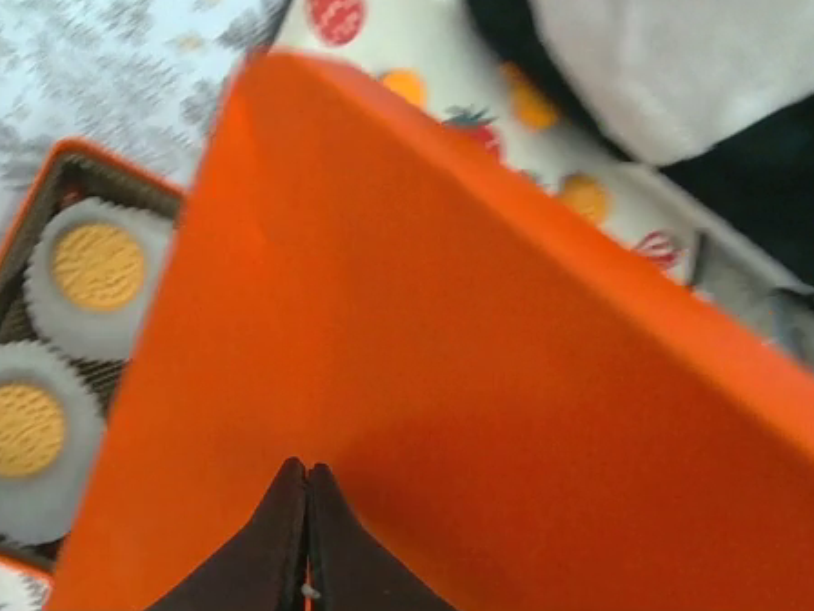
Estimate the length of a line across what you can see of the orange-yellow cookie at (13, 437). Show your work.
Physical size ≈ 4.6 cm
Endpoints: (13, 384), (13, 477)
Size in the image = 477 − 384 = 93 px
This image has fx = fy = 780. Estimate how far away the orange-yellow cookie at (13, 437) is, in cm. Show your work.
Depth = focal length × physical size ÷ size in the image = 780 × 4.6 ÷ 93 = 38.6 cm
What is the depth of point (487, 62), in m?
0.56
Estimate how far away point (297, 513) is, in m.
0.12
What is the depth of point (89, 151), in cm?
38.7
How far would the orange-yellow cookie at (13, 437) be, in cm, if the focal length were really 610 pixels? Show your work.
Depth = focal length × physical size ÷ size in the image = 610 × 4.6 ÷ 93 = 30.2 cm
